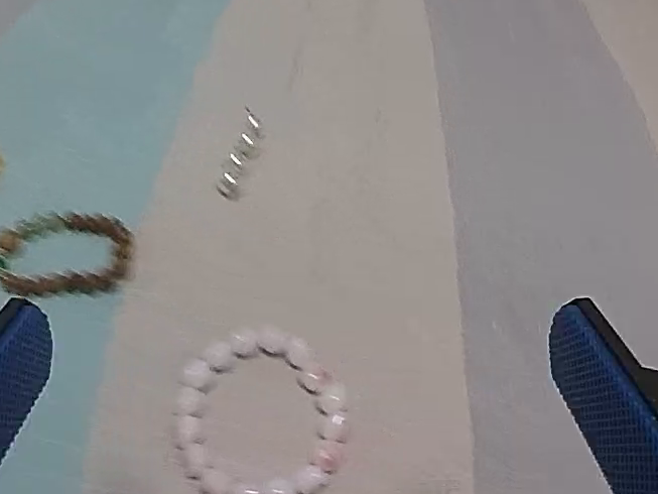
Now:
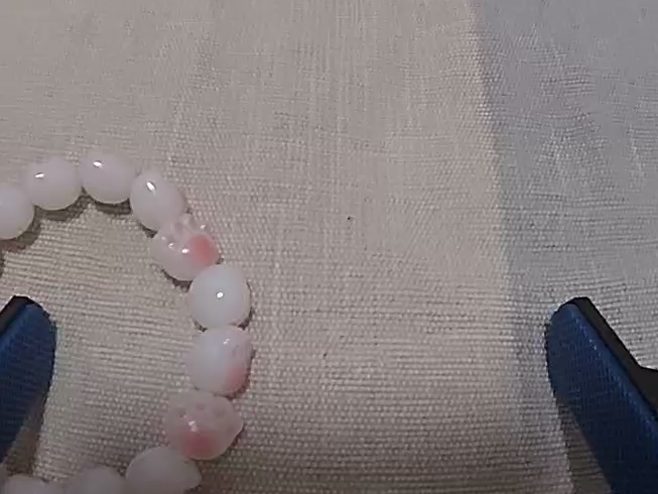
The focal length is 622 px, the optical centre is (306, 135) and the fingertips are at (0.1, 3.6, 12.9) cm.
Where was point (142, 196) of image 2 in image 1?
[293, 348]
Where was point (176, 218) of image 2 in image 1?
[311, 361]
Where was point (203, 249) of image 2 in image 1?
[326, 377]
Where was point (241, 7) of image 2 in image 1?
[328, 240]
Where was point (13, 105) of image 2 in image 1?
[203, 292]
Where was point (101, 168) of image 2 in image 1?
[269, 333]
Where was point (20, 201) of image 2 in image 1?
[225, 349]
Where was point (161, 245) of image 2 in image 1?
[303, 373]
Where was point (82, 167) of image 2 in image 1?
[259, 331]
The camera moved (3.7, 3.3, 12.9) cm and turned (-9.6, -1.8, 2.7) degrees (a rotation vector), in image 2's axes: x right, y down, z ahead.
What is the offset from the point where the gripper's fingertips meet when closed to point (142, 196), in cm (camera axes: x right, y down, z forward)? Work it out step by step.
In image 1: (293, 348)
Lens distortion: small
With the camera's turn undone = (293, 348) rotated by (9.6, 1.8, -2.7) degrees = (320, 237)
Parallax in x = 320 - 142 = 178 px
Pixels from centre = 320 - 306 = 14 px
Depth = (focal length * move right - pixels from centre * move ahead) / parallax = (622 * 3.7 - 14 * 12.9) / 178 = (2301.4 - 180.6) / 178 = 2120.8 / 178 = 11.9 cm
Right of the camera = (x - centre x) * depth / focal length = (142 - 306) * 11.9 / 622 = -3.1 cm
Down from the camera = (y - centre y) * depth / focal length = (196 - 135) * 11.9 / 622 = 1.2 cm
From the fingertips = (right, down, depth) - fingertips = (-3.1, 1.2, 11.9) - (0.1, 3.6, 12.9) = (-3.2, -2.4, -1.0) cm
Between the fingers? no
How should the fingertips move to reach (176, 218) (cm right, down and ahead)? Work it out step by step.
In image 1: (311, 361)
Lens distortion: small
With the camera's turn undone = (311, 361) rotated by (9.6, 1.8, -2.7) degrees = (338, 248)
Parallax in x = 338 - 176 = 162 px
Pixels from centre = 338 - 306 = 32 px
Depth = (focal length * move right - pixels from centre * move ahead) / parallax = (622 * 3.7 - 32 * 12.9) / 162 = (2301.4 - 412.8) / 162 = 1888.6 / 162 = 11.7 cm
Right of the camera = (x - centre x) * depth / focal length = (176 - 306) * 11.7 / 622 = -2.4 cm
Down from the camera = (y - centre y) * depth / focal length = (218 - 135) * 11.7 / 622 = 1.6 cm
From the fingertips = (right, down, depth) - fingertips = (-2.4, 1.6, 11.7) - (0.1, 3.6, 12.9) = (-2.5, -2.0, -1.2) cm
Between the fingers? no
